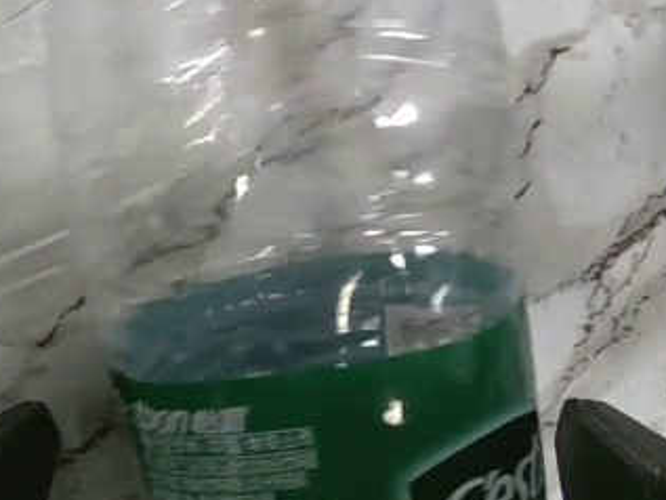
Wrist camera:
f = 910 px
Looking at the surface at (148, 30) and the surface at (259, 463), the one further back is the surface at (148, 30).
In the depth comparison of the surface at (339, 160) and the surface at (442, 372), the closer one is the surface at (442, 372).
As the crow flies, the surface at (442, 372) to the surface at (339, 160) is 7cm.
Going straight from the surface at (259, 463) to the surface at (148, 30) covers 8cm.
